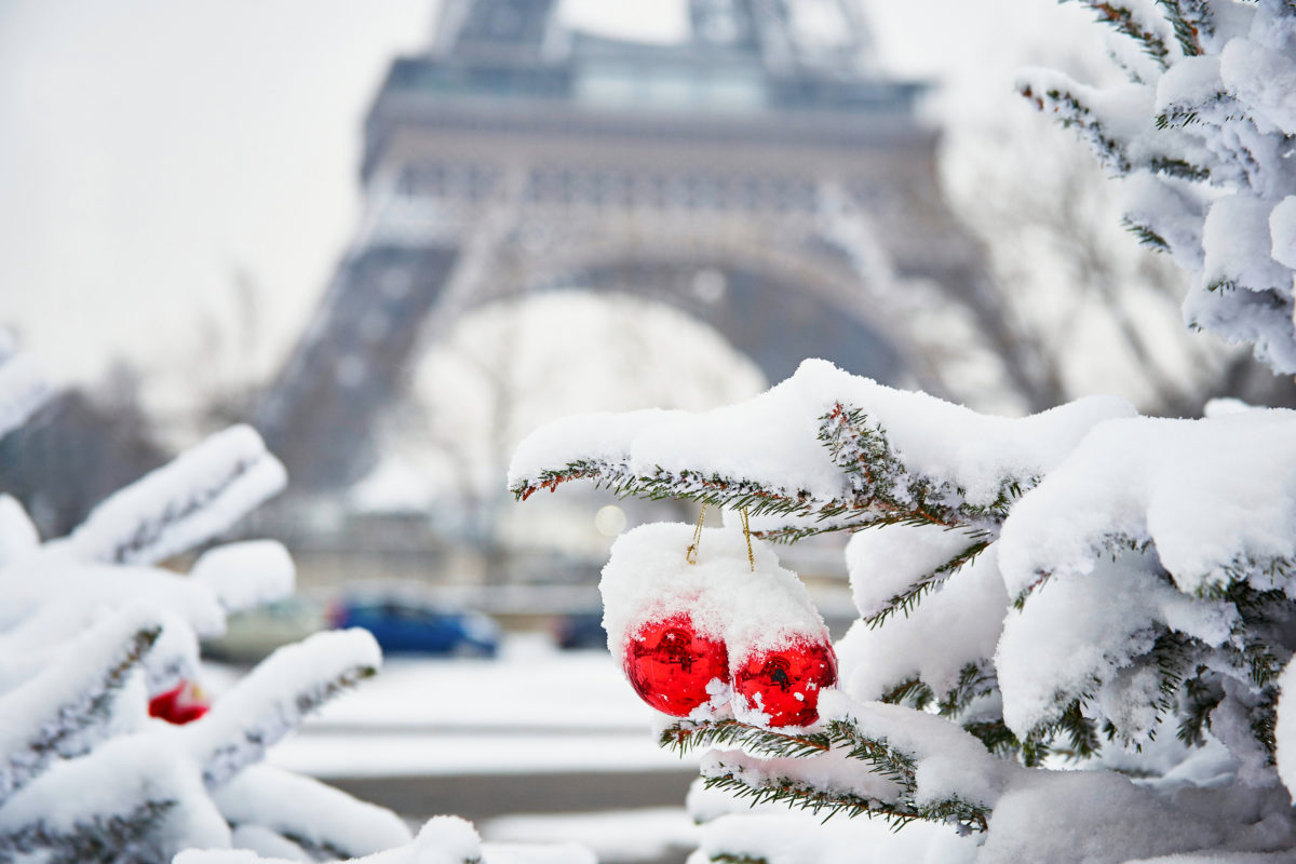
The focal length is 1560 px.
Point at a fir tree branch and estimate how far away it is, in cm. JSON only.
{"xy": [818, 796], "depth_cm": 90.4}
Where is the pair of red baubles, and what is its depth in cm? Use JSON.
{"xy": [705, 662], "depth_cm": 87.7}
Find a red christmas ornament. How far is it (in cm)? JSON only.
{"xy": [674, 664], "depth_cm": 87.6}
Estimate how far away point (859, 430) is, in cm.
81.8
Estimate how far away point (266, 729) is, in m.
1.239
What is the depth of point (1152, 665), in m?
0.831
